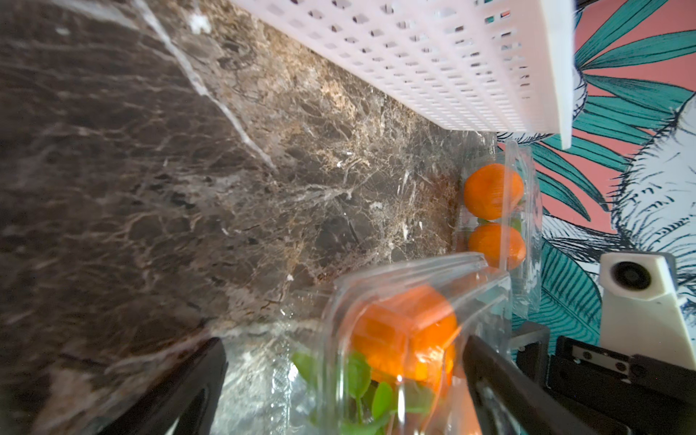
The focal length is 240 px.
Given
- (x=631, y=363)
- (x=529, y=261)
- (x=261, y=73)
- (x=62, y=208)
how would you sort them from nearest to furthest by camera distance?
(x=62, y=208) < (x=261, y=73) < (x=631, y=363) < (x=529, y=261)

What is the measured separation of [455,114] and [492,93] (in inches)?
2.16

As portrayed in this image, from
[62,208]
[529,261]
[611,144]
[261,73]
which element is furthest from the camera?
[611,144]

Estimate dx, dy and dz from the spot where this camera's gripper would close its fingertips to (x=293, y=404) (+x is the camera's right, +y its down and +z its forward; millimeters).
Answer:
(-25, 42, 29)

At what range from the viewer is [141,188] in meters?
0.08

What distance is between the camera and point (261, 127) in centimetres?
11.5

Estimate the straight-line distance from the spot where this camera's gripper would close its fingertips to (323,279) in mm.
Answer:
49

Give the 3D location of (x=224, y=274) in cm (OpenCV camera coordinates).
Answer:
(-4.9, 2.5, 10.2)

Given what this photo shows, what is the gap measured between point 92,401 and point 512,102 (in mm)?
225

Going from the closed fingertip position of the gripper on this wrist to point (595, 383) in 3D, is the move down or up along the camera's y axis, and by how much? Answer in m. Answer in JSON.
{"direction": "down", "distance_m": 0.075}

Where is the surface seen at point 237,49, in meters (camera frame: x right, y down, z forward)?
(-0.046, -0.067, 0.108)

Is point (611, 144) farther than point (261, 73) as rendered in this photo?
Yes

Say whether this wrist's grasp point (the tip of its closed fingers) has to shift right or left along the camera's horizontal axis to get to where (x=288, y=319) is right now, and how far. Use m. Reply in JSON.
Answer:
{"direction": "left", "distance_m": 0.027}

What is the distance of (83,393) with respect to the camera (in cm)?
7.2

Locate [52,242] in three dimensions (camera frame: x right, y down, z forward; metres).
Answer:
(-0.081, 0.008, 0.068)

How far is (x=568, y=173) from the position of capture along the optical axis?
1.563 feet

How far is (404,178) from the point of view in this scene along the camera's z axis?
0.21 m

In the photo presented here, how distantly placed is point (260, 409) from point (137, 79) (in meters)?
0.13

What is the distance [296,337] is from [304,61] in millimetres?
139

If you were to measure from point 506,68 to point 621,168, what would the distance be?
1.737ft

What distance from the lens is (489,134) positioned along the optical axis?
439 mm

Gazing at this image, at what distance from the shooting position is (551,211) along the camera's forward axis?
497 millimetres

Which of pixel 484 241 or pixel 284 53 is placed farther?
pixel 484 241

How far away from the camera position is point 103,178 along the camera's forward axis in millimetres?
76

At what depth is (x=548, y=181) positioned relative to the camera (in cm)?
49.7

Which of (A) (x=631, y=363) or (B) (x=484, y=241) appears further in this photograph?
(B) (x=484, y=241)

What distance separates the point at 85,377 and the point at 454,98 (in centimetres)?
20.8
